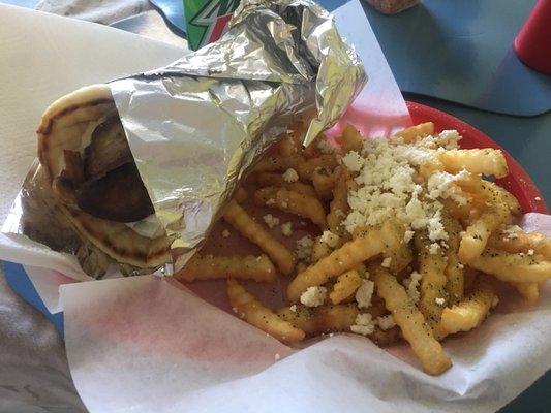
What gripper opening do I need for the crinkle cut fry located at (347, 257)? Around 1.3 cm across.
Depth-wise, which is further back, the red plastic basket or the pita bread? The red plastic basket is the farther one.
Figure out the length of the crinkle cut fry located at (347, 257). I'd say 7.2 cm.
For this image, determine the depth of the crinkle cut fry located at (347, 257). Looks like 49.5 cm.
